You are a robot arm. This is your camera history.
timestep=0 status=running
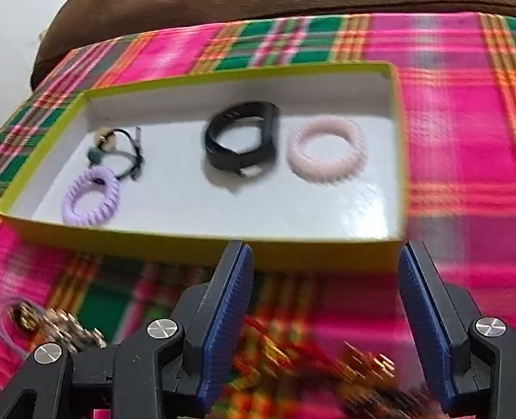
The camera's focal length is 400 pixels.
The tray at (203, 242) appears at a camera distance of 20 cm.
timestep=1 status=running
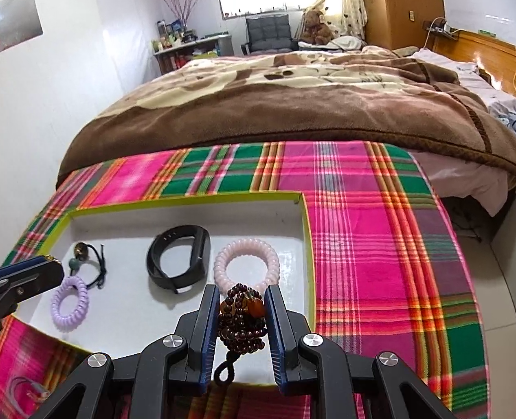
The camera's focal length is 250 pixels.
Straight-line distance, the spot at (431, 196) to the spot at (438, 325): 15 cm.
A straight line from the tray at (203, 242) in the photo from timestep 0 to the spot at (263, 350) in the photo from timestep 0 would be 6 cm long.
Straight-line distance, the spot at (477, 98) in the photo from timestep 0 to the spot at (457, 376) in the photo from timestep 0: 25 cm.
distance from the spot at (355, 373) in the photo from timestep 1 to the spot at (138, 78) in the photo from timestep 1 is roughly 255 cm
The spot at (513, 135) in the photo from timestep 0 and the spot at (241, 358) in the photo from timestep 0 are 22 cm apart.
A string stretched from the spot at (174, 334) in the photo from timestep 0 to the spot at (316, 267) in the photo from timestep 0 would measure 12 cm.
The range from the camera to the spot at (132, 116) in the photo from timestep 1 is 73 cm.
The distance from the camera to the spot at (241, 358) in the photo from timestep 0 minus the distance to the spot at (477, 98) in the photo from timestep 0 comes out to -7 cm.
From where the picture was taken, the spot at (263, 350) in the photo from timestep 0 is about 17 cm away.
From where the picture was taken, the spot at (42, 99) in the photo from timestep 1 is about 100 cm away.
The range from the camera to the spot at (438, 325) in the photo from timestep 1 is 13 cm.
